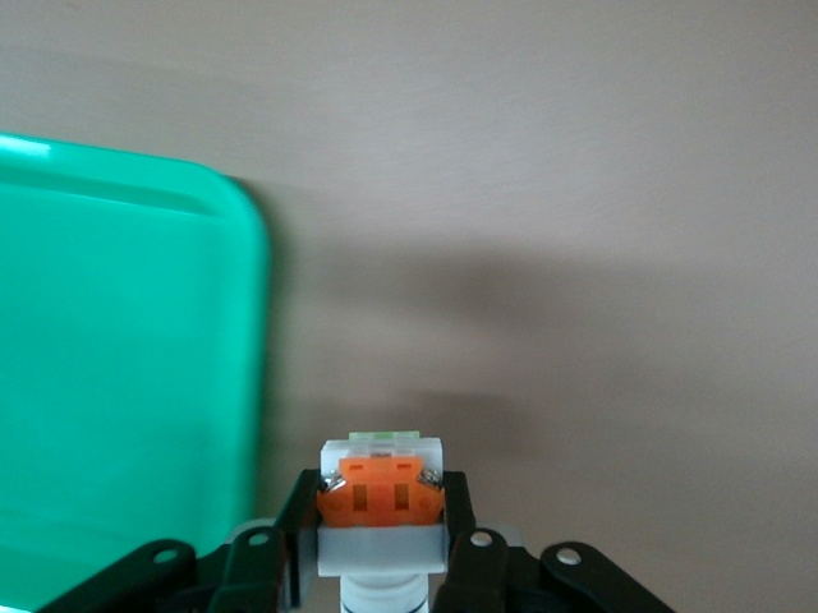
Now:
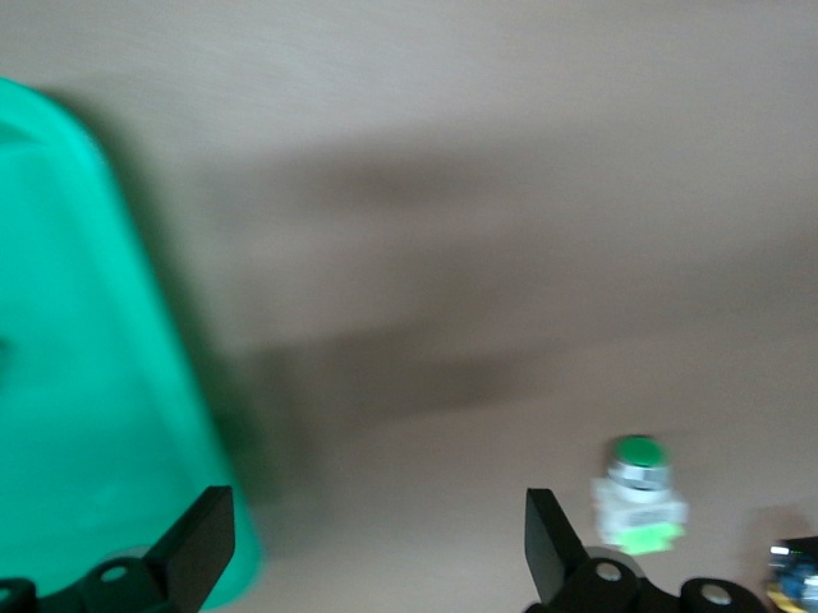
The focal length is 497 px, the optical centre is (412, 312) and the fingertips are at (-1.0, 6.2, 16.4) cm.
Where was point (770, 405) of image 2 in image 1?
out of view
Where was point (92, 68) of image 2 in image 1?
[277, 175]
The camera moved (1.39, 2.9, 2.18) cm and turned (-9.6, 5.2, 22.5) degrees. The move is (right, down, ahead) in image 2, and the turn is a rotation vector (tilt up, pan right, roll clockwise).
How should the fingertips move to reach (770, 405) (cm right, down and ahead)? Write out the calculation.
In image 1: out of view, so can't triangulate
Depth by eye: about 29.0 cm
Right of the camera: about 21.1 cm
Down from the camera: about 5.5 cm
From the fingertips = (right, down, depth) - fingertips = (21.1, 5.5, 29.0) - (-1.0, 6.2, 16.4) = (22.1, -0.7, 12.6) cm
Would the fingertips close on that exact spot? no
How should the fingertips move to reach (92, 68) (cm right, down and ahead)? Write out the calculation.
In image 1: (277, 175)
Lens distortion: small
Without the rotation = (277, 175) rotated by (9.6, -5.2, -22.5) degrees = (156, 155)
Disparity in y = 155 - 68 = 87 px
Pixels from centre = 155 - 312 = -157 px
Depth = (focal length * move down - pixels from centre * move ahead) / disparity = (497 * 2.9 - (-157) * 2.18) / 87 = (1441.3 - (-342.26)) / 87 = 1783.56 / 87 = 20.5 cm
Right of the camera: about -13.4 cm
Down from the camera: about -10.2 cm
From the fingertips = (right, down, depth) - fingertips = (-13.4, -10.2, 20.5) - (-1.0, 6.2, 16.4) = (-12.4, -16.4, 4.1) cm
Would the fingertips close on that exact spot? no
